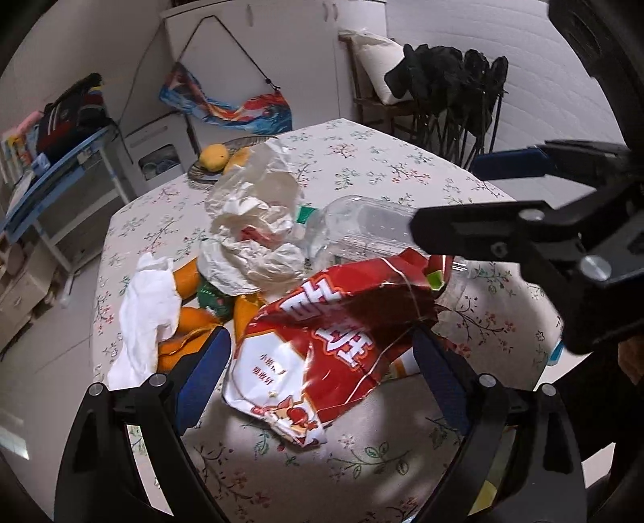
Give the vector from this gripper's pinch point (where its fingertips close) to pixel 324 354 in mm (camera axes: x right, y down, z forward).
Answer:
(2, 13, -9)

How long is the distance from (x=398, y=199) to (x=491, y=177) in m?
0.13

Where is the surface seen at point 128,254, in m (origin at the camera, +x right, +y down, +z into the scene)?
(-0.241, -0.009, 0.244)

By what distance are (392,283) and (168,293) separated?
0.16 meters

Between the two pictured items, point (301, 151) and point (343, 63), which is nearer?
point (301, 151)

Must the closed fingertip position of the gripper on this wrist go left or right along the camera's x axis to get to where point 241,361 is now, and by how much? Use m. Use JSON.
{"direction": "left", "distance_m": 0.038}

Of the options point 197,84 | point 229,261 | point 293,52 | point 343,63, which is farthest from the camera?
point 343,63

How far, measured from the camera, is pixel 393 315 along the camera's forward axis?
0.400 ft

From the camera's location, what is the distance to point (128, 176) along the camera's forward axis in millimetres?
860

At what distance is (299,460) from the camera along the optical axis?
106 mm

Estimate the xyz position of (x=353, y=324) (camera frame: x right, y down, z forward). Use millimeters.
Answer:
(17, 33, 128)

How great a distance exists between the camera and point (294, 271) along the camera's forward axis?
0.15 metres

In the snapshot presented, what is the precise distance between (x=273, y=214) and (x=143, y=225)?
251mm

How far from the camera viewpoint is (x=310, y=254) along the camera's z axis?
16.3cm

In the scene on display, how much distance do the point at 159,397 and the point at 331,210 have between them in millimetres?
145

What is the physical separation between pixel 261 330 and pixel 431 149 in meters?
1.34

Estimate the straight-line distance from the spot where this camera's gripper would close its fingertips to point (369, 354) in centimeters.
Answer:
3.3

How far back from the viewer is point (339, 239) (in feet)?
0.50

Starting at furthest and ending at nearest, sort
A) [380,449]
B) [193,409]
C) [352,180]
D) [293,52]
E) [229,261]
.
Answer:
[293,52], [352,180], [229,261], [380,449], [193,409]

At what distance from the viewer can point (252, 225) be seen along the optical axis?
0.16 m

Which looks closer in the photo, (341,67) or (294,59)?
(294,59)

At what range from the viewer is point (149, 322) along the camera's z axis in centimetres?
14.0

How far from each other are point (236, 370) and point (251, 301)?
0.06m

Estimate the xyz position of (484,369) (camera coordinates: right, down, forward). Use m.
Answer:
(0.109, 0.071, 0.126)

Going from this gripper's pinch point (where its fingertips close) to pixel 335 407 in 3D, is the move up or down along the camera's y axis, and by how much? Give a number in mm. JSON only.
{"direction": "down", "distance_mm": 39}

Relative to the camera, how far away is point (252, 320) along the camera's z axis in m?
0.12

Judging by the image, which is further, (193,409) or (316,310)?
(316,310)
